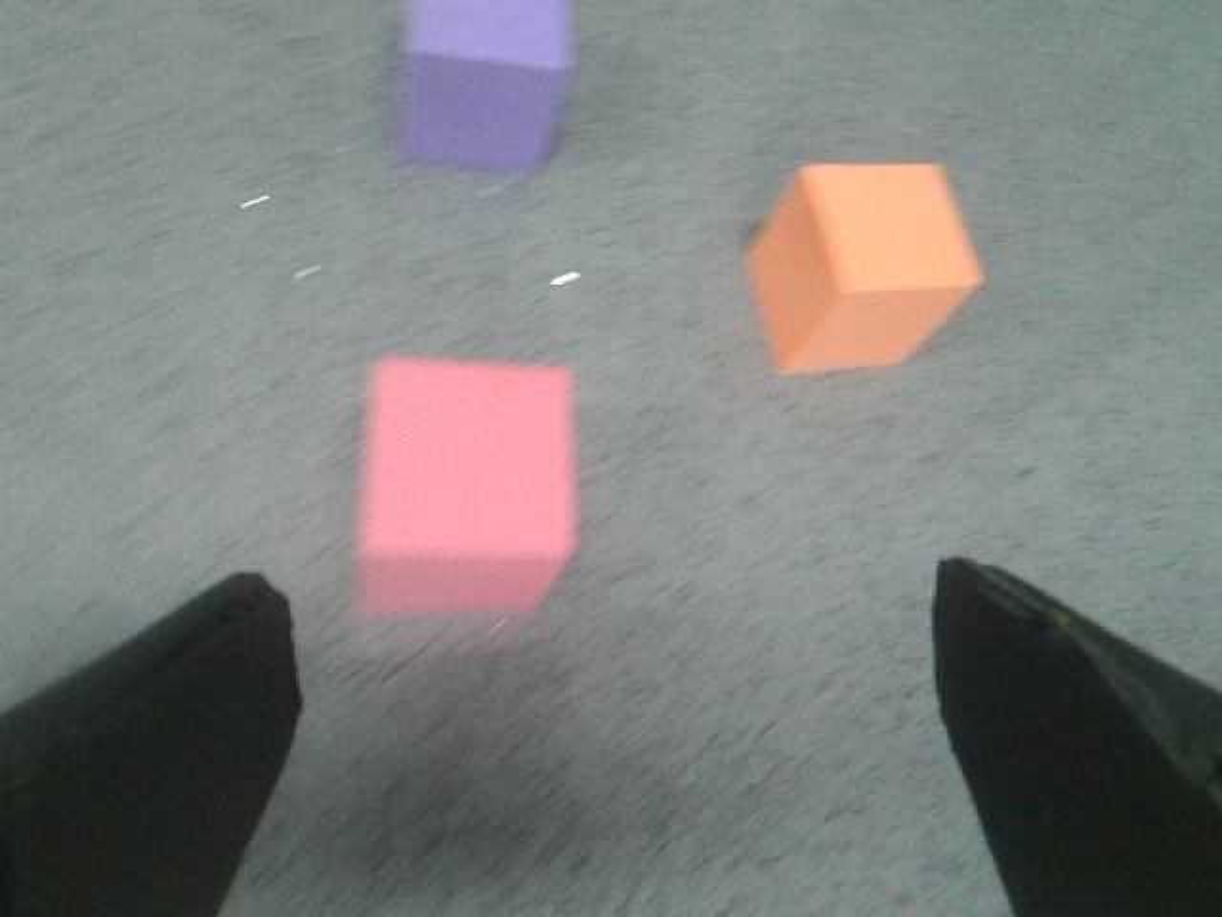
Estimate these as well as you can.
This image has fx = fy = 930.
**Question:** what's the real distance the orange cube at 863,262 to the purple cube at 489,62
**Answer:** Straight line: 0.161 metres.

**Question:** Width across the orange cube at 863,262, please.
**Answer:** Approximately 0.088 metres.

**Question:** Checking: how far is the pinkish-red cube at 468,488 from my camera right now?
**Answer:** 0.273 metres from the camera.

